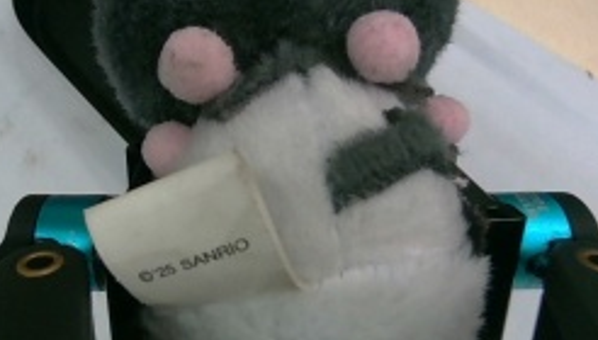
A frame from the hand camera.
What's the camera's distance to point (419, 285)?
73 mm
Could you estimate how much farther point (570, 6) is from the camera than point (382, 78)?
277 mm
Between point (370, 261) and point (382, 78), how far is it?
25 mm
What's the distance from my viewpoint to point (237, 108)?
74 mm
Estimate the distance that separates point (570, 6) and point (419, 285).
341 mm
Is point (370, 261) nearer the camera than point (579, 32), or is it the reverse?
point (370, 261)
